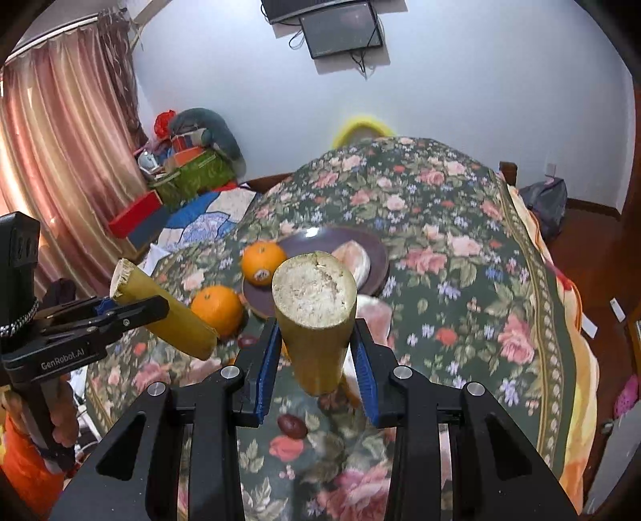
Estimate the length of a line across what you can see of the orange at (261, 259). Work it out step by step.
True span ≈ 6.0 cm
Edges: (248, 280), (273, 242)
Span in the image = √((273 - 248)² + (280 - 242)²) = 45 px
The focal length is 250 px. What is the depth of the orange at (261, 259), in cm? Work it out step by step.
Distance from the camera = focal length · true span / span in the image = 250 · 6.0 / 45 = 33.3 cm
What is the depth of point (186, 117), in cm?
133.3
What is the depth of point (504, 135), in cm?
95.4
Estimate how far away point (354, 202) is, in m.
0.47
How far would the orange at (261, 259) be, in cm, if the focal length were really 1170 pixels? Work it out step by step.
Distance from the camera = focal length · true span / span in the image = 1170 · 6.0 / 45 = 156.0 cm
